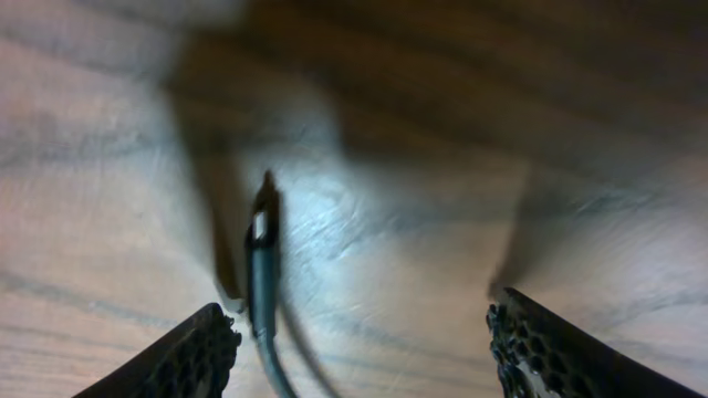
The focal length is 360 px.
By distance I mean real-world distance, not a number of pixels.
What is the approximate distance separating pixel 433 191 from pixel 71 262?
0.092m

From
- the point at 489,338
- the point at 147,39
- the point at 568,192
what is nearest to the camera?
the point at 147,39

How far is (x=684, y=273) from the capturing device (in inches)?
3.84

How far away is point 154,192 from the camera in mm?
79

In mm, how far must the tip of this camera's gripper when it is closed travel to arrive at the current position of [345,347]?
23

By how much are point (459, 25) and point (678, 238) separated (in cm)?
8.1

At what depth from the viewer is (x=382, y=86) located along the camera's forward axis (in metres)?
0.067

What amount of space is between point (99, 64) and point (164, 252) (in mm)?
46

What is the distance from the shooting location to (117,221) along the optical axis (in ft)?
0.274

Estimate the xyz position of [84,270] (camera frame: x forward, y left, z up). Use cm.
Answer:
(9.3, 6.9, -1.9)

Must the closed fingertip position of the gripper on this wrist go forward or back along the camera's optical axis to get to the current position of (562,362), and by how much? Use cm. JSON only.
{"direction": "back", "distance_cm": 3.1}

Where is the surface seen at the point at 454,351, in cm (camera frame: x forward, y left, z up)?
(11.5, -3.3, -5.0)

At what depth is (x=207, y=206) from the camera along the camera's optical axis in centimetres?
8.2

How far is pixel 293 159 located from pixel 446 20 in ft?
0.127

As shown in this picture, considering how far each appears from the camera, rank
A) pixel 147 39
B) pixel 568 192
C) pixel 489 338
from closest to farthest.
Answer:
pixel 147 39 < pixel 568 192 < pixel 489 338

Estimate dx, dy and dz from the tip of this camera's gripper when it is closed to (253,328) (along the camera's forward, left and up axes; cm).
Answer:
(1.0, 2.8, -0.4)

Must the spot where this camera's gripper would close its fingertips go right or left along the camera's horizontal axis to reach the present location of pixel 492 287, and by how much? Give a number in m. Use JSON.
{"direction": "right", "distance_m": 0.040}

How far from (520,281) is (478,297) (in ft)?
0.040

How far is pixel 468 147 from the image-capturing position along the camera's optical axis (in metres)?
0.075

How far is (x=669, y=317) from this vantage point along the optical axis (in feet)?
0.355

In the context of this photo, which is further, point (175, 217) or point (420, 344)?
point (420, 344)

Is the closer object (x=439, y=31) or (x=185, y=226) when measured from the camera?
(x=439, y=31)

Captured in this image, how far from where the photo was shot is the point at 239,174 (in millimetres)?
77

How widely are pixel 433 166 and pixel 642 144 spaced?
44 millimetres

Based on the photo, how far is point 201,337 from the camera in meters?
0.077

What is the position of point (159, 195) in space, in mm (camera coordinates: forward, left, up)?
(79, 42, 0)

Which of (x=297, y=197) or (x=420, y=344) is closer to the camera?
(x=297, y=197)
